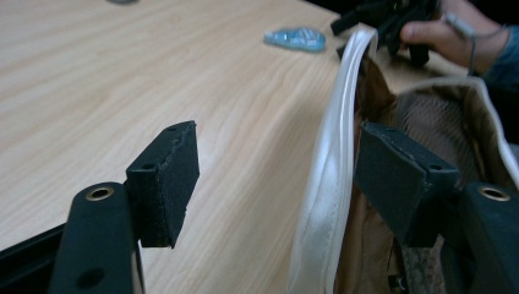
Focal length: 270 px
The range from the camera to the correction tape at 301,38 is 37.6cm.
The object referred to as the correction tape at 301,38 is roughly 9.2cm long.
